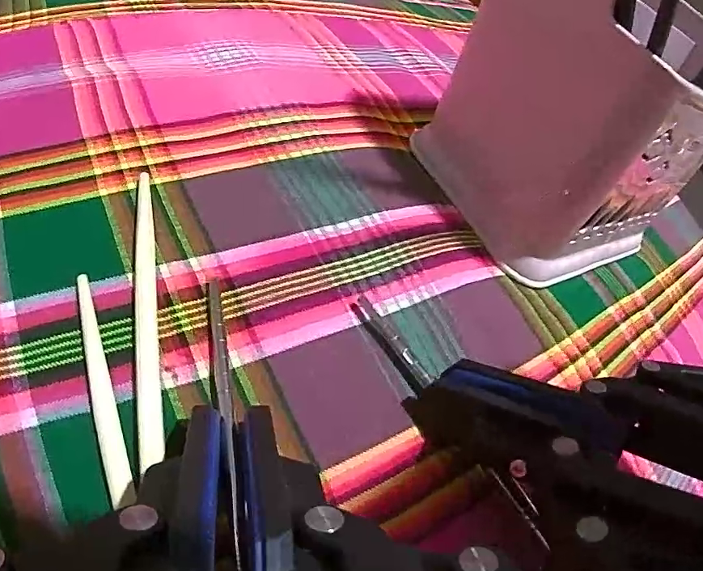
Input: Tell me by how much the point at <616, 237> is farther from the camera than the point at <629, 484>.
Output: 0.144 metres
Input: Range to the point at <332, 339>?
Output: 0.153 metres
Input: Which is closer to where the photo was taken from, the point at <276, 199> or the point at <383, 104>?
Output: The point at <276, 199>
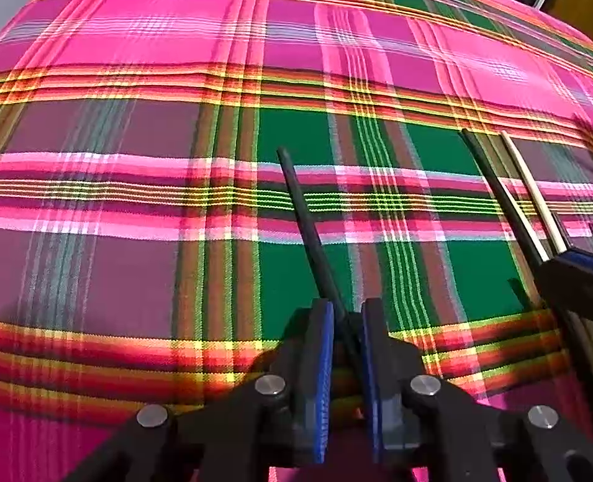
Input: Tell me by how much the point at <515, 306> is farther from the camera than the point at <103, 292>.
Output: 0.022 metres
Input: Range to the point at <324, 371>?
Output: 0.089 metres
Input: Which is closer to where the photo was taken from, the point at <258, 266> or the point at <186, 27>?
Output: The point at <258, 266>
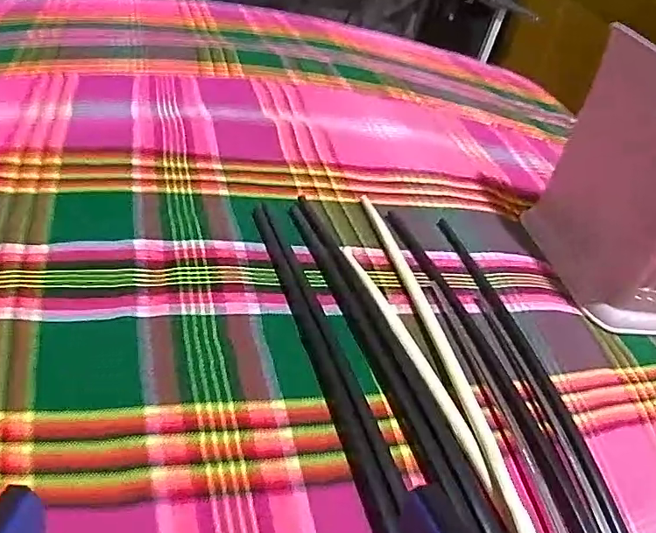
Input: Tell me by how much the point at <137, 7> is farther from the camera than the point at <148, 396>.
Output: 0.300 metres
Input: Range to the point at <602, 45>?
Output: 1.535 metres
Input: Which is closer to where the photo was taken from, the point at <215, 432> or the point at <636, 385>?
Output: The point at <215, 432>
